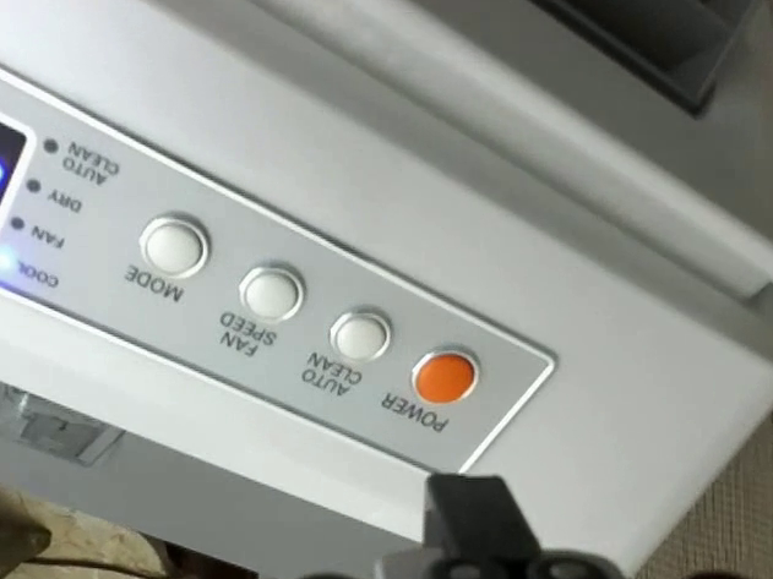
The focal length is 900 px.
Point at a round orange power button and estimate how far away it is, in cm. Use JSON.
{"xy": [444, 377], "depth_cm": 23.2}
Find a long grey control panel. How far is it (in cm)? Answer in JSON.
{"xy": [96, 238], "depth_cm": 20.2}
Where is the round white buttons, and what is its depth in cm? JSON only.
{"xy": [272, 295], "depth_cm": 21.3}
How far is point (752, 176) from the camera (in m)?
0.236
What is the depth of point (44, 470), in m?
0.319
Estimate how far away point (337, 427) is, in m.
0.240
